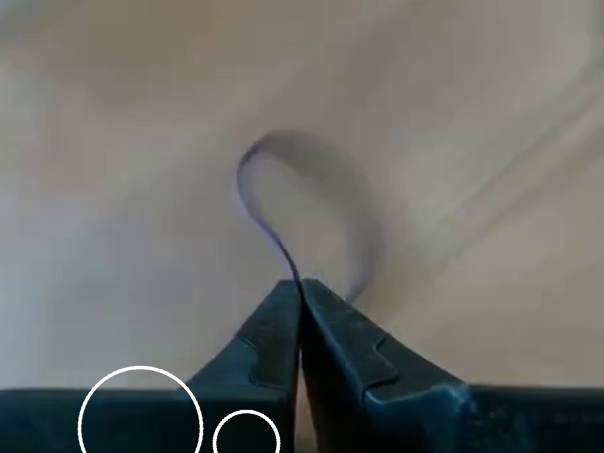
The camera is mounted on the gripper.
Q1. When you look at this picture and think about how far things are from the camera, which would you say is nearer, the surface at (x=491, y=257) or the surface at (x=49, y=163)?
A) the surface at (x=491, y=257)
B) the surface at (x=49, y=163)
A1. B

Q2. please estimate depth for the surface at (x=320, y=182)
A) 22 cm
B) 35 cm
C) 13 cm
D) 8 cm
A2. C

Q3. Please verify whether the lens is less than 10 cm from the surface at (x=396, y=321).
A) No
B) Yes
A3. A

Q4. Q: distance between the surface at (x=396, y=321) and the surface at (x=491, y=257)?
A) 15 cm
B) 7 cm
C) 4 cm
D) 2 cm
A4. C

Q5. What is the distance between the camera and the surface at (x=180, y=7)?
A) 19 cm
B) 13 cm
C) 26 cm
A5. B

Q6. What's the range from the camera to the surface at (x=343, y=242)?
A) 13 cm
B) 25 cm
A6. A

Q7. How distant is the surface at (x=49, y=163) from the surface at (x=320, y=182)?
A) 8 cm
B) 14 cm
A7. A

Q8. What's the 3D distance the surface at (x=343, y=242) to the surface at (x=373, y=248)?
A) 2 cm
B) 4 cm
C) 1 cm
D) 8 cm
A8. C

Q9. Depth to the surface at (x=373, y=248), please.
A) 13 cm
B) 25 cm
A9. A

